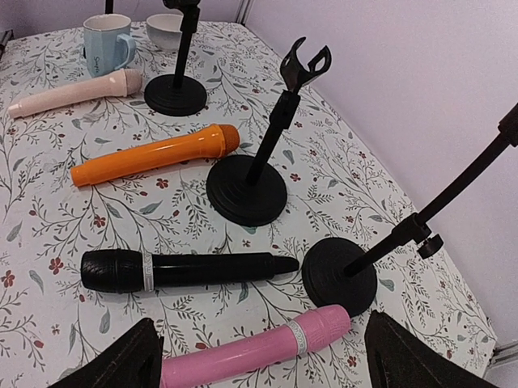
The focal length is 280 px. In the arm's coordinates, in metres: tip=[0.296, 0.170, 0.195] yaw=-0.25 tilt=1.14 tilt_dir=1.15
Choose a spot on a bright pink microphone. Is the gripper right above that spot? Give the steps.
Bright pink microphone: at (320, 326)
Going straight down, the gripper lands at: (203, 357)
Error right in the image ≈ 0.114 m
Error up in the image ≈ 0.030 m
Image right, in the arm's axes = (cos(yaw), sin(yaw)) = (cos(-0.25), sin(-0.25)) = (0.969, -0.247)
Image up, in the arm's axes = (-sin(yaw), cos(yaw)) = (0.247, 0.969)
Move = error right × image right + error up × image up = 0.114 × (0.969, -0.247) + 0.030 × (0.247, 0.969) = (0.118, 0.001) m
Target = tip + move = (0.296, 0.170) + (0.118, 0.001) = (0.414, 0.171) m
Length of the move = √(0.118² + 0.001²) = 0.118 m
Lined up (within 0.02 m)? 0.118 ≥ 0.02, so no
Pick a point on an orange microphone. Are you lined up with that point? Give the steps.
Orange microphone: at (216, 141)
Going straight down, the gripper lands at: (203, 357)
Error right in the image ≈ -0.007 m (measured in the arm's xy plane; from this camera angle, the point appears right of the landing spot)
Error up in the image ≈ 0.261 m
Image right, in the arm's axes = (cos(yaw), sin(yaw)) = (cos(-0.25), sin(-0.25)) = (0.969, -0.247)
Image up, in the arm's axes = (-sin(yaw), cos(yaw)) = (0.247, 0.969)
Move = error right × image right + error up × image up = -0.007 × (0.969, -0.247) + 0.261 × (0.247, 0.969) = (0.058, 0.255) m
Target = tip + move = (0.296, 0.170) + (0.058, 0.255) = (0.354, 0.425) m
Length of the move = √(0.058² + 0.255²) = 0.262 m
Lined up (within 0.02 m)? 0.262 ≥ 0.02, so no
